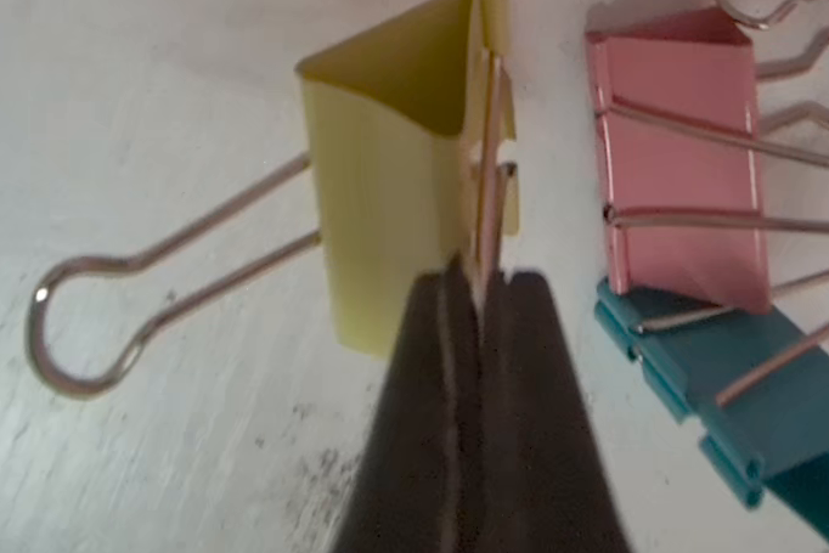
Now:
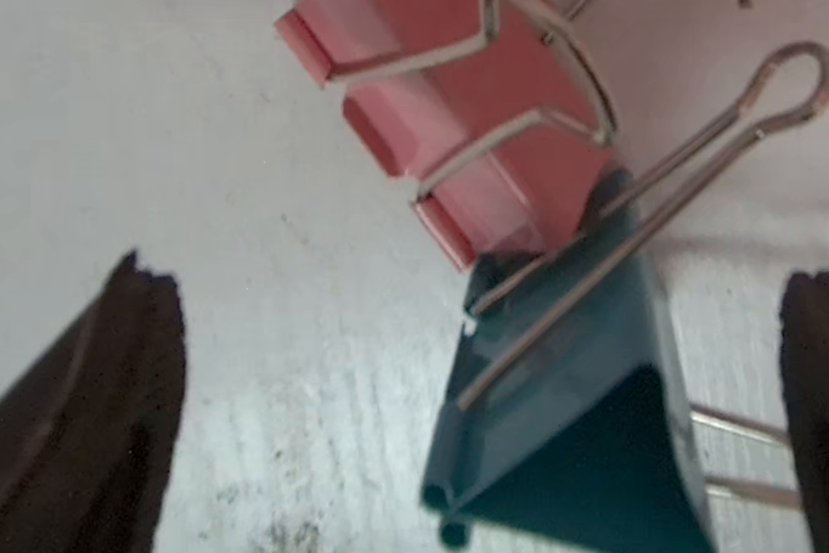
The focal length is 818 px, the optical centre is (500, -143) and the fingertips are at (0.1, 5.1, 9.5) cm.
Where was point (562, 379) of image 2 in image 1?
[800, 409]
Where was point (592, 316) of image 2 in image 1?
[797, 370]
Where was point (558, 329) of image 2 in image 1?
[777, 372]
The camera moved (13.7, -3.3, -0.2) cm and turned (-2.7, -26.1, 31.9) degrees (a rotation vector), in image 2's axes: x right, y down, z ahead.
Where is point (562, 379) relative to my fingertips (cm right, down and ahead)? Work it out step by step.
In image 1: (800, 409)
Lens distortion: small
With the camera's turn undone = (800, 409) rotated by (2.7, 26.1, -31.9) degrees = (1724, 125)
Shift in x = 1724 - 562 = 1162 px
Pixels from centre = 1724 - 500 = 1224 px
Depth = (focal length · move right - pixels from centre · move ahead) / shift = (818 · 13.7 - 1224 · (-0.2)) / 1162 = (11206.6 - (-244.8)) / 1162 = 11451.4 / 1162 = 9.9 cm
Right of the camera ≈ 0.8 cm
Down from the camera ≈ 5.9 cm
From the fingertips = (right, down, depth) - fingertips = (0.8, 5.9, 9.9) - (0.1, 5.1, 9.5) = (0.7, 0.8, 0.4) cm
If I closed now, would that point be between the fingertips? yes
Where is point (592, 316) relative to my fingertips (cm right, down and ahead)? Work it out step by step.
In image 1: (797, 370)
Lens distortion: small
With the camera's turn undone = (797, 370) rotated by (2.7, 26.1, -31.9) degrees = (1682, 78)
Shift in x = 1682 - 592 = 1090 px
Pixels from centre = 1682 - 500 = 1182 px
Depth = (focal length · move right - pixels from centre · move ahead) / shift = (818 · 13.7 - 1182 · (-0.2)) / 1090 = (11206.6 - (-236.4)) / 1090 = 11443 / 1090 = 10.5 cm
Right of the camera ≈ 1.2 cm
Down from the camera ≈ 5.5 cm
From the fingertips = (right, down, depth) - fingertips = (1.2, 5.5, 10.5) - (0.1, 5.1, 9.5) = (1.1, 0.4, 1.0) cm
If I closed now, would that point be between the fingertips? maybe
